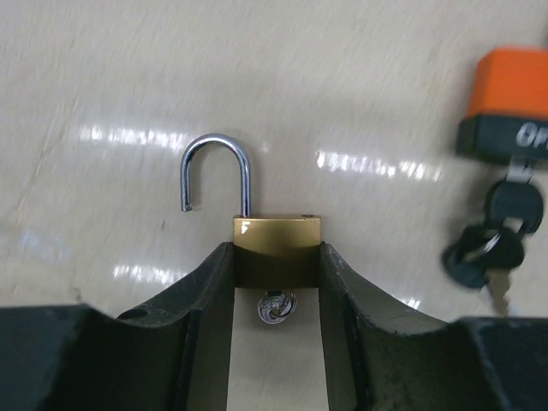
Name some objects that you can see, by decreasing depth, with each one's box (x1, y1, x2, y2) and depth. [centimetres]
black key: [456, 225, 525, 270]; 13.3 cm
black key: [485, 181, 544, 236]; 13.2 cm
orange and black box: [456, 47, 548, 164]; 12.4 cm

